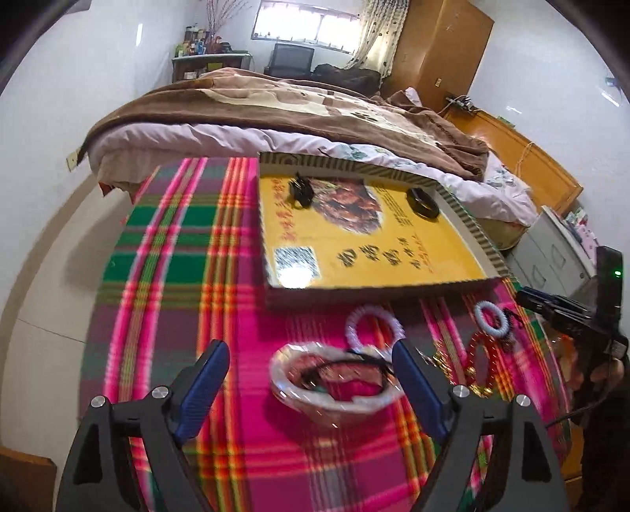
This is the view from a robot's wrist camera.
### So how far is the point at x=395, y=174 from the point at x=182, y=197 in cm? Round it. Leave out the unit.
33

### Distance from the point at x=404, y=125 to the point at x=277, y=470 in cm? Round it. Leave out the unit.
159

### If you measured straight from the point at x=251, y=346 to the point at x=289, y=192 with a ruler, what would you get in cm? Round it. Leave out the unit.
19

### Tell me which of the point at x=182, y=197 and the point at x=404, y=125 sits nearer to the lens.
point at x=182, y=197

